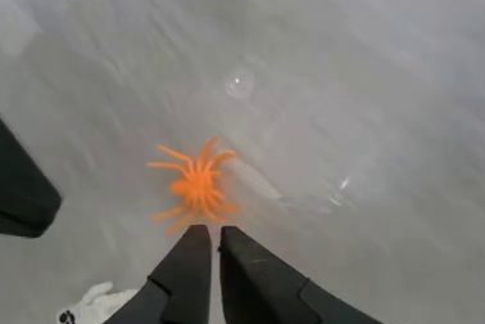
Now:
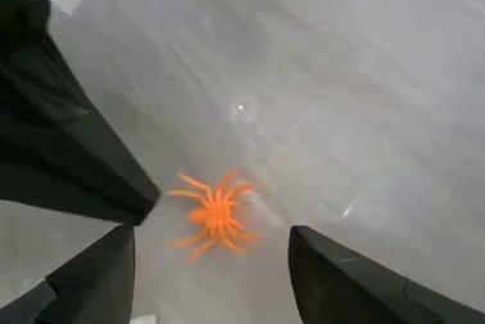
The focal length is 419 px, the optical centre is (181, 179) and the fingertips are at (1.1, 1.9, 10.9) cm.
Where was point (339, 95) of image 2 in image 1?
[327, 62]
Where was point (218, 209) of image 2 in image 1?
[200, 181]
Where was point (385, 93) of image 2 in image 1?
[377, 58]
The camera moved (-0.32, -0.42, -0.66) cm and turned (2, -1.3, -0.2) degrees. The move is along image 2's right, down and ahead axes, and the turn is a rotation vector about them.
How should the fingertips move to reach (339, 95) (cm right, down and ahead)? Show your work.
Match in image 1: (327, 62)
Lens distortion: small
With the camera's turn undone = (327, 62) rotated by (-2, 1.3, 0.2) degrees = (337, 77)
Disparity in y = 77 − 95 = -18 px
Pixels from centre = 77 − 179 = -102 px
Depth = (focal length × move down − pixels from centre × move ahead) ÷ disparity = (419 × (-0.42) − (-102) × (-0.66)) ÷ (-18) = (-175.98 − 67.32) ÷ (-18) = -243.3 ÷ (-18) = 13.5 cm
Right of the camera = (x − centre x) × depth ÷ focal length = (339 − 181) × 13.5 ÷ 419 = 5.1 cm
Down from the camera = (y − centre y) × depth ÷ focal length = (95 − 179) × 13.5 ÷ 419 = -2.7 cm
Offset = (right, down, depth) − fingertips = (5.1, -2.7, 13.5) − (1.1, 1.9, 10.9) = (4.0, -4.6, 2.6) cm
Would closing now pinch that exact spot? no
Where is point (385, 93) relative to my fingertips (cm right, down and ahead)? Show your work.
Match in image 1: (377, 58)
Lens distortion: small
With the camera's turn undone = (377, 58) rotated by (-2, 1.3, 0.2) degrees = (387, 73)
Disparity in y = 73 − 93 = -20 px
Pixels from centre = 73 − 179 = -106 px
Depth = (focal length × move down − pixels from centre × move ahead) ÷ disparity = (419 × (-0.42) − (-106) × (-0.66)) ÷ (-20) = (-175.98 − 69.96) ÷ (-20) = -245.94 ÷ (-20) = 12.3 cm
Right of the camera = (x − centre x) × depth ÷ focal length = (385 − 181) × 12.3 ÷ 419 = 6.0 cm
Down from the camera = (y − centre y) × depth ÷ focal length = (93 − 179) × 12.3 ÷ 419 = -2.5 cm
Offset = (right, down, depth) − fingertips = (6.0, -2.5, 12.3) − (1.1, 1.9, 10.9) = (4.9, -4.4, 1.4) cm
Would closing now pinch that exact spot? no
